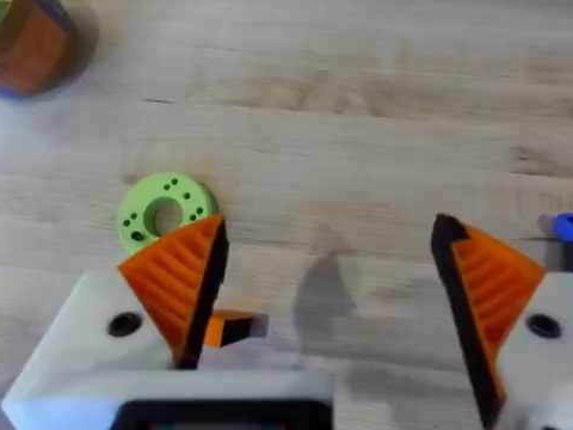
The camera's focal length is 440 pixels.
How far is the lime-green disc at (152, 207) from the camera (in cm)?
40.7
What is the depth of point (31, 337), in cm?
40.6
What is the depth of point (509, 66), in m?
0.42
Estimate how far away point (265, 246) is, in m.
0.41
